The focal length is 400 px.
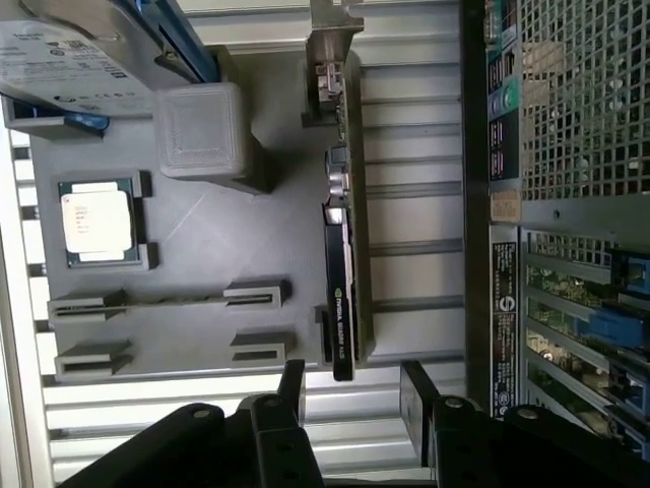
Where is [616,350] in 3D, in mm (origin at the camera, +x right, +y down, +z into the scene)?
(109, 38, 149)

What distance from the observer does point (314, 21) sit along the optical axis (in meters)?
0.141

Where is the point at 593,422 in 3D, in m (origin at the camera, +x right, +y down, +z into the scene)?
(0.116, 0.075, 0.172)

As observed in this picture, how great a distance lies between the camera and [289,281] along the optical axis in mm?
270

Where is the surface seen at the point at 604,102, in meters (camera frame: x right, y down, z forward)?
(0.104, -0.054, 0.148)

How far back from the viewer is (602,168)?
151mm

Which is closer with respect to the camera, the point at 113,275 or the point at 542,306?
the point at 542,306

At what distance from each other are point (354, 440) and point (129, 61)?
27.1cm

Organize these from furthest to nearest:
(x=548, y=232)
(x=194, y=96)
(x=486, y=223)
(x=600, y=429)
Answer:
1. (x=486, y=223)
2. (x=548, y=232)
3. (x=600, y=429)
4. (x=194, y=96)

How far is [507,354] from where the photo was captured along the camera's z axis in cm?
26.4

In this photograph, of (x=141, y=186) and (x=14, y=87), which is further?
(x=141, y=186)

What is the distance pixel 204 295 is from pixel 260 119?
0.400 ft

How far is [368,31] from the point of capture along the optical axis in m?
0.262

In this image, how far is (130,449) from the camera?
85mm

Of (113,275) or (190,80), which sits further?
(113,275)

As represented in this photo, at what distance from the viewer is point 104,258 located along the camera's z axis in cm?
25.2

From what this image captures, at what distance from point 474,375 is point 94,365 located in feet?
0.813

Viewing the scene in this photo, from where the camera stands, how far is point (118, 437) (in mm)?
287

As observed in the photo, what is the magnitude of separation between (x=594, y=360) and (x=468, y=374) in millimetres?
111

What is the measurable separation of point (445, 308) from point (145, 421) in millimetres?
228

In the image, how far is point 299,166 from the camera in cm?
26.3

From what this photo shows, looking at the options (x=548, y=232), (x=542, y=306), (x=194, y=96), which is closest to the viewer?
(x=194, y=96)

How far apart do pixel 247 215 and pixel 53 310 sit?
133mm
